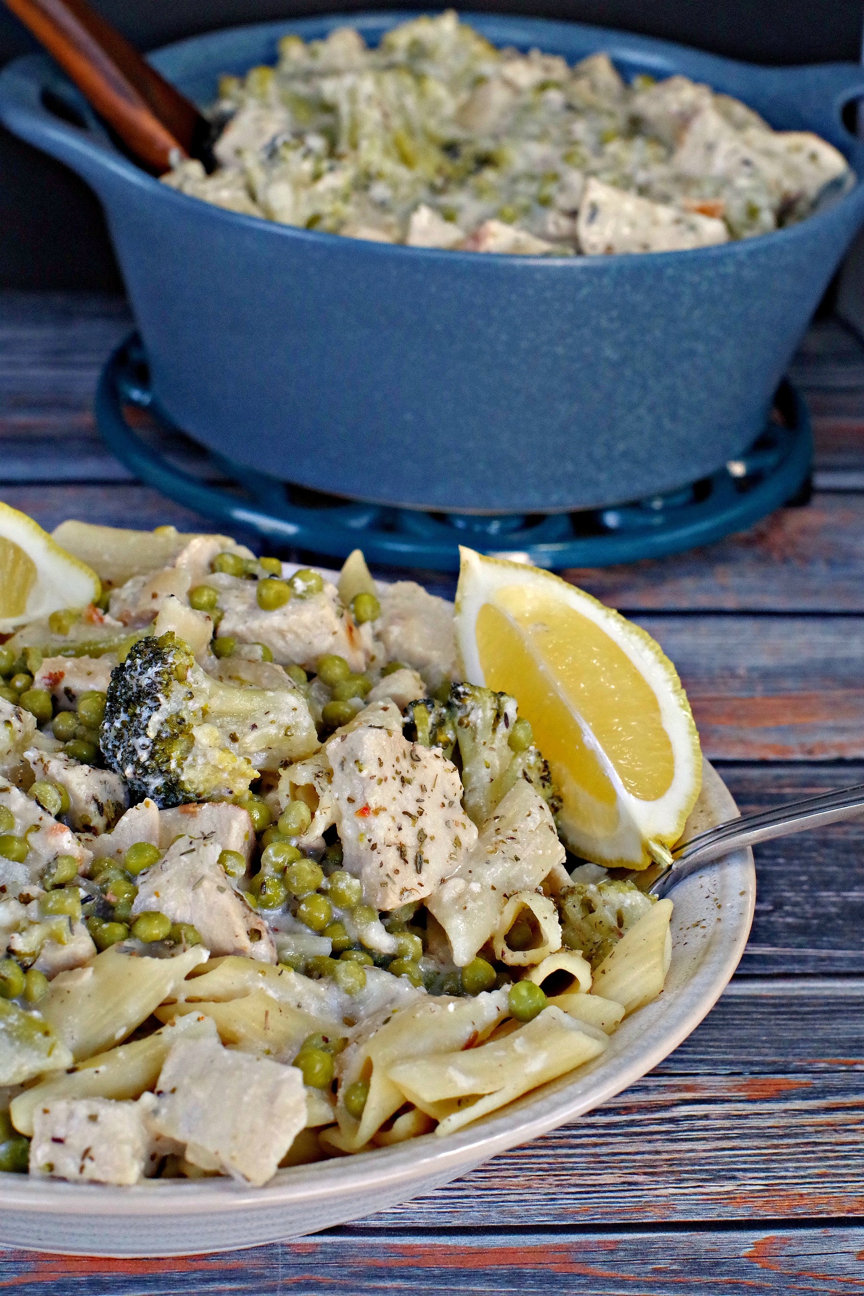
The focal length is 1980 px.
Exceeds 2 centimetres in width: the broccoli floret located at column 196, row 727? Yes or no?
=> yes
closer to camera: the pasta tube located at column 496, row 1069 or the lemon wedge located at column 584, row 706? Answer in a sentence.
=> The pasta tube is in front.
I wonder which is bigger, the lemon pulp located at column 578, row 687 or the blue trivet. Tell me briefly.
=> The blue trivet.
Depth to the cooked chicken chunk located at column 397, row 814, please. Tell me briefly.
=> Estimated at 38 centimetres.
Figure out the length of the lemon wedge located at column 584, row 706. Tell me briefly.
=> close to 8 centimetres
